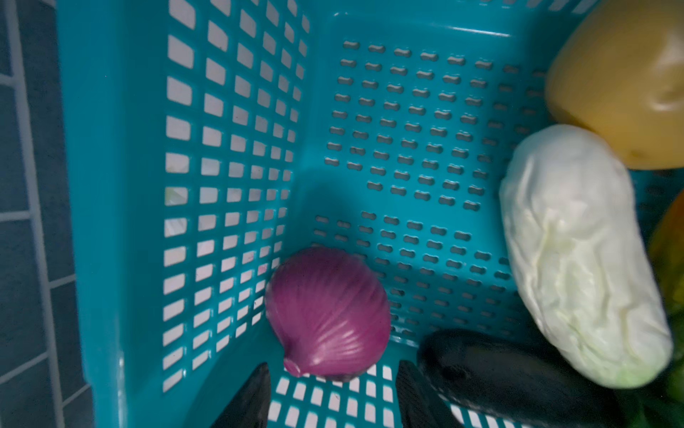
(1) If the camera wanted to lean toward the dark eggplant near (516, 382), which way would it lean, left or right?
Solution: right
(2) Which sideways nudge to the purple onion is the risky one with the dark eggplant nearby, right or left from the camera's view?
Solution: right
